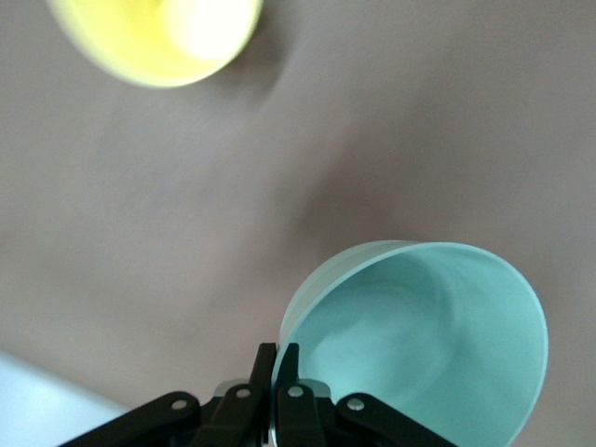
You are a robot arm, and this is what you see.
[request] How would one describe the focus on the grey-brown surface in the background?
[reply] Soft and blurry
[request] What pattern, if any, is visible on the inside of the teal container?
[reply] None; it is plain
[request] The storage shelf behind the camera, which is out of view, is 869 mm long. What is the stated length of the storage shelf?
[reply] 869 mm
[request] Tell me how far into the scene the bowl @ 419,335 sits, measured from the camera.
[reply] approximately 0.190 m
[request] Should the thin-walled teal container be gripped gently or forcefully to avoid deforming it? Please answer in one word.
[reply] Gently
